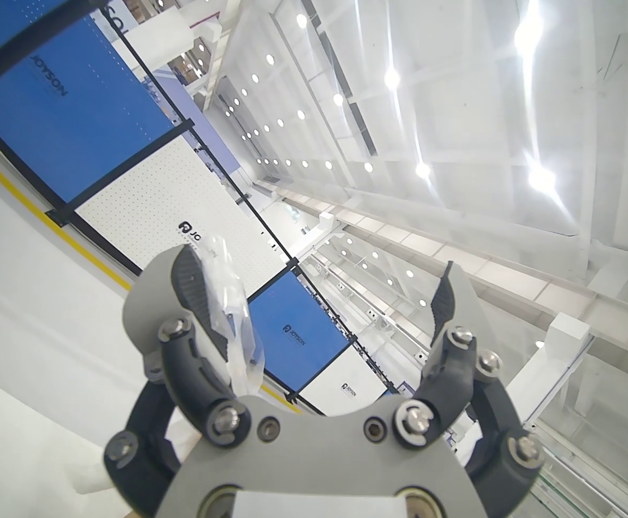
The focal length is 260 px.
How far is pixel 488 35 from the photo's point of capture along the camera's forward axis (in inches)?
197.15

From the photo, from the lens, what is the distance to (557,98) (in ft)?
15.55

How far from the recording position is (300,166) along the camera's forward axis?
15.35 m

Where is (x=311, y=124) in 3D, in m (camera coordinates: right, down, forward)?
(-0.103, -6.494, 11.998)

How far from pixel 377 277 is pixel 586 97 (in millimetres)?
10713

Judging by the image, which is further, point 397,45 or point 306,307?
point 397,45

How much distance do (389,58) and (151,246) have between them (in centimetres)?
869.0

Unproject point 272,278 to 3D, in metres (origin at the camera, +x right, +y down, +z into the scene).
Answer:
(-0.411, 0.192, 2.555)

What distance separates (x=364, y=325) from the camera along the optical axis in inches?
484.66

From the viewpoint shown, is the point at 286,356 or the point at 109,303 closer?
the point at 109,303

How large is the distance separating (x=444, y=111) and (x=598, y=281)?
6135 mm

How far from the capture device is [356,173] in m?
11.96

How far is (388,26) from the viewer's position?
6.59 metres

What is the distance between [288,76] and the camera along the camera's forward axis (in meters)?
10.94

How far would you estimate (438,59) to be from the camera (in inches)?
244.36

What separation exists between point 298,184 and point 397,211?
25.309 feet

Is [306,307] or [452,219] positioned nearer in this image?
[306,307]

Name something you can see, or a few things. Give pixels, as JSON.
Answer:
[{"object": "thin clear plastic bag", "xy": [232, 299]}]
